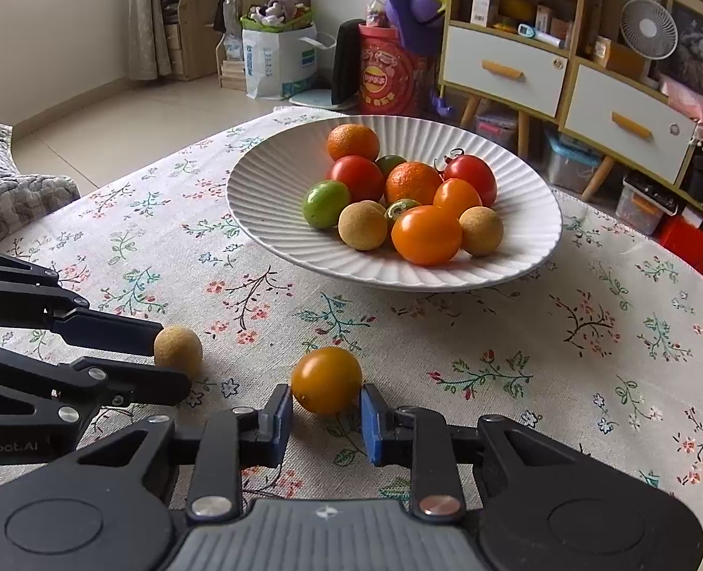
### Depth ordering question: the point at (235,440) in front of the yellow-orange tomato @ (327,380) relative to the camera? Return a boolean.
True

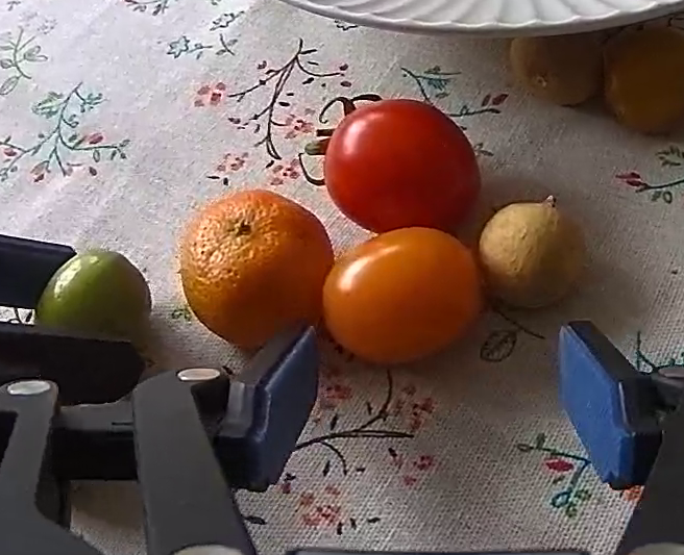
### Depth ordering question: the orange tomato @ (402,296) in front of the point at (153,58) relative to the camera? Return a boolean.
True

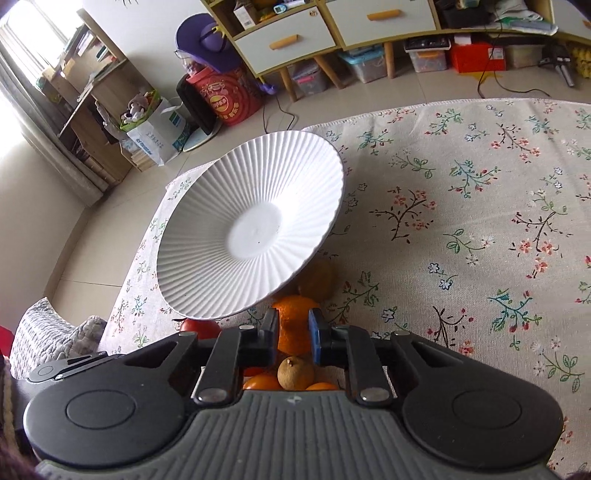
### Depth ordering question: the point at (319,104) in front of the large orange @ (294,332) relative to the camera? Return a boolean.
False

